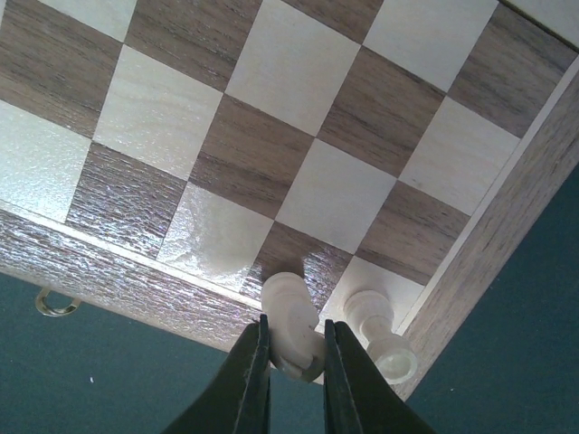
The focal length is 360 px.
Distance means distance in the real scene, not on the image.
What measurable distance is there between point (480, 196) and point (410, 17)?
6.2 centimetres

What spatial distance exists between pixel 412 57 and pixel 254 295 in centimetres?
9.2

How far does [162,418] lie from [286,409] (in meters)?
0.060

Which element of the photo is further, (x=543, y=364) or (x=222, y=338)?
(x=543, y=364)

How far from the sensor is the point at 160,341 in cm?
15.6

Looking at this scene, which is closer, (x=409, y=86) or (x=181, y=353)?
(x=409, y=86)

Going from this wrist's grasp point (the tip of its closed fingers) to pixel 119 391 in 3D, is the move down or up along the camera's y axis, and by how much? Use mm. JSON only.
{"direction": "down", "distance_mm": 47}

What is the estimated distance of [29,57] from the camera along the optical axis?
0.320 feet

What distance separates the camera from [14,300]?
14.5 centimetres

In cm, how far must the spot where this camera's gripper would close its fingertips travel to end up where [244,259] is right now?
3.6

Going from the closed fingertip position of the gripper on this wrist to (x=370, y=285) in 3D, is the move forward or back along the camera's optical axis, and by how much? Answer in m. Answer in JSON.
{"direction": "forward", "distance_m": 0.032}

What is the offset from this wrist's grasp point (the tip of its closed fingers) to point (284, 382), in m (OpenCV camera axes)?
(-0.003, 0.045, 0.073)

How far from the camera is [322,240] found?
0.121m

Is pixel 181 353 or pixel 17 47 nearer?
pixel 17 47

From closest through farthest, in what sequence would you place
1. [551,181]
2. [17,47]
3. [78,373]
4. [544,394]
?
[17,47]
[551,181]
[78,373]
[544,394]

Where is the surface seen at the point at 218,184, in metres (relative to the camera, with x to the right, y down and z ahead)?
(-0.021, -0.011, 0.112)

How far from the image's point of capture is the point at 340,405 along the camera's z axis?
0.191 feet

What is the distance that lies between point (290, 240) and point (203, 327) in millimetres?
46

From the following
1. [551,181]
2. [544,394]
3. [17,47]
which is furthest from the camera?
[544,394]

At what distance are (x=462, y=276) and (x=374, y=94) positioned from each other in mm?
73

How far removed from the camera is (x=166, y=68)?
10.1 centimetres

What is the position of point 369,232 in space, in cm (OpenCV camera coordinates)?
(2.9, 0.5, 12.1)

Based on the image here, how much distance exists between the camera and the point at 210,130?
107 millimetres

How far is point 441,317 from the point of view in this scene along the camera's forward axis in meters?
0.134

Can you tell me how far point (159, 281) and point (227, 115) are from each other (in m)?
0.061

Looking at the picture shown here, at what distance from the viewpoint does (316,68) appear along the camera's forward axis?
103 millimetres

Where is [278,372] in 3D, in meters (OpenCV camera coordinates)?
(-0.004, 0.073, 0.167)
